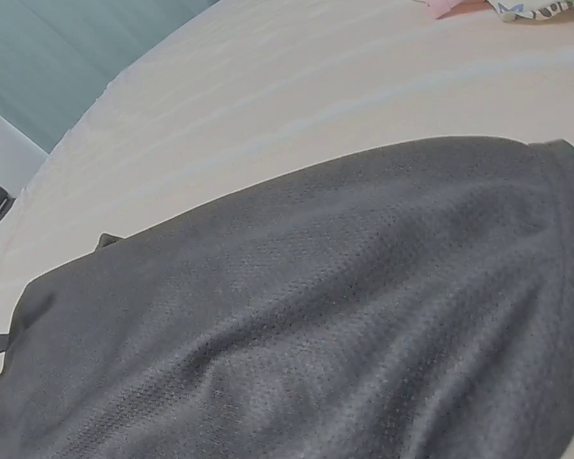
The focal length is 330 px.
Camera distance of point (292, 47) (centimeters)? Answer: Approx. 33.5 centimeters
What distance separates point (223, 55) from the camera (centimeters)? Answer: Approx. 46.0 centimeters
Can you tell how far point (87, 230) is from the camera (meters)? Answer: Approx. 0.309 meters
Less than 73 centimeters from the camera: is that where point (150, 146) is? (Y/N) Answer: Y
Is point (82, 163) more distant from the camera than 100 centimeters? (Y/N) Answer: N
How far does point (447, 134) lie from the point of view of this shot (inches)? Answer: Approx. 6.3 inches
